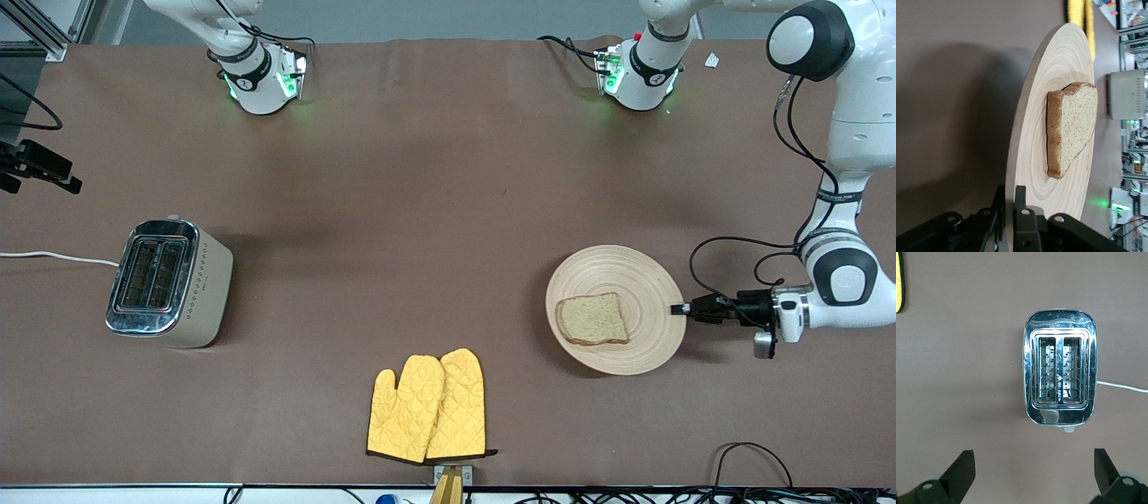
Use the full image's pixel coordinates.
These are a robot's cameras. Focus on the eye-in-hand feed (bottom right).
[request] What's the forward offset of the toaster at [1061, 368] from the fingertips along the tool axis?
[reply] About 10.6 in, forward only.
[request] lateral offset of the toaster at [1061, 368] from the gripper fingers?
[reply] 1.6 in right to line up with the toaster at [1061, 368].
